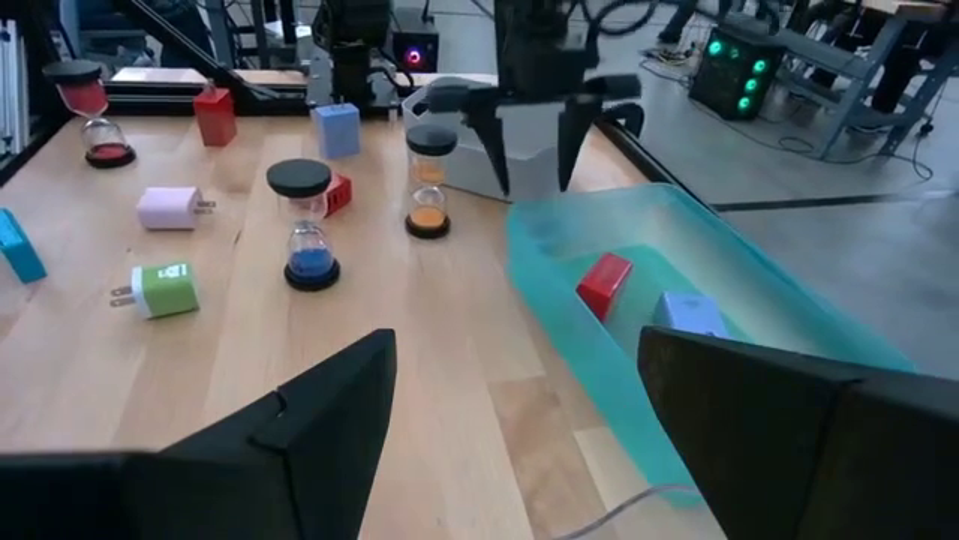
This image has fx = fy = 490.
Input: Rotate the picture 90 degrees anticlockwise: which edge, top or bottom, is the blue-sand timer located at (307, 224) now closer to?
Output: Bottom
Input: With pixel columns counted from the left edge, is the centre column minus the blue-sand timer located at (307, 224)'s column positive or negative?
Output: Positive
